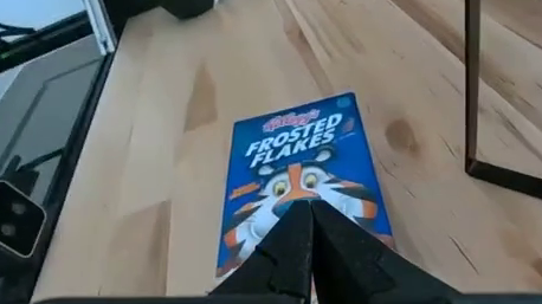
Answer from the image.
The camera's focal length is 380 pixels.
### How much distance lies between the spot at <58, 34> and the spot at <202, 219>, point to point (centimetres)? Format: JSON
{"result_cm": 52.2}

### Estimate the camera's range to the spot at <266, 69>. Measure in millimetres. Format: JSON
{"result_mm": 346}

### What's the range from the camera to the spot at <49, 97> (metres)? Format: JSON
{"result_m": 0.476}

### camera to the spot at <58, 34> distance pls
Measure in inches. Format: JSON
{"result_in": 23.9}

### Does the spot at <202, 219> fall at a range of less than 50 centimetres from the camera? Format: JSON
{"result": true}

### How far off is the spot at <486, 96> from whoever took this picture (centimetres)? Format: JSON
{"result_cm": 23.3}

